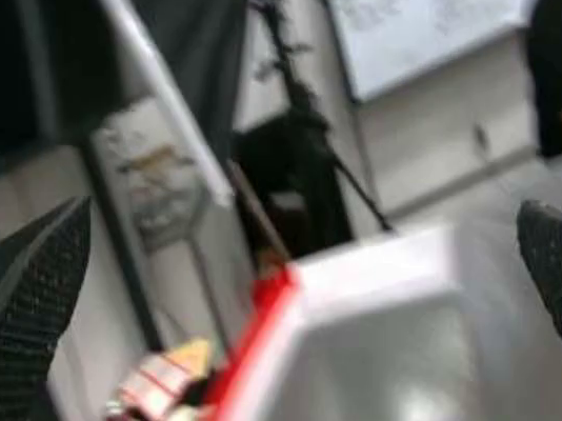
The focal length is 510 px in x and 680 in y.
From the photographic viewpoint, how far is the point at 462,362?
0.32 meters

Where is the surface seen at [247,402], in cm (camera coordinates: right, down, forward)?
(-1.7, 7.2, 25.5)

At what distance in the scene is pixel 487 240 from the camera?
11.55 inches

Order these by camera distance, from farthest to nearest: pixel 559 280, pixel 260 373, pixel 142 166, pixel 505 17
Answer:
1. pixel 505 17
2. pixel 142 166
3. pixel 260 373
4. pixel 559 280

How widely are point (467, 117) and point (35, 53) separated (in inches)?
95.85

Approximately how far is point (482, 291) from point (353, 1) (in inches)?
87.58

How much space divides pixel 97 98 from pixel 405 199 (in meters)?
2.21

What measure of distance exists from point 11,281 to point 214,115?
1146 millimetres

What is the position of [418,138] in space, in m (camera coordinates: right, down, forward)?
(0.747, -0.295, 2.811)

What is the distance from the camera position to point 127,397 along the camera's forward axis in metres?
1.14

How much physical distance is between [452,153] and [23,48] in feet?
8.04

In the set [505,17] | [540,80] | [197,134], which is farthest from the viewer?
[505,17]

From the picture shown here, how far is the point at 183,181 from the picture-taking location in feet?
6.42

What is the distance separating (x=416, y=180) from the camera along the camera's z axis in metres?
2.89

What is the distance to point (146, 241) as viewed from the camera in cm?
160.8

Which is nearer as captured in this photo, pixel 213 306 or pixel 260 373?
pixel 260 373

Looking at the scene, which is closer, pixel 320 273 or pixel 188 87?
pixel 320 273

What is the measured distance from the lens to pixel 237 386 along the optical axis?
0.26 meters

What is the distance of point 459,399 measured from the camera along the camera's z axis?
0.32m

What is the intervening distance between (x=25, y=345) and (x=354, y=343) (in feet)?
0.81

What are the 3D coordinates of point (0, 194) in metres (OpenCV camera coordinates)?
(-0.483, -0.021, 0.856)

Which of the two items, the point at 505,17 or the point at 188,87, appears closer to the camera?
the point at 188,87

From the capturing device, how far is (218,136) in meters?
1.22
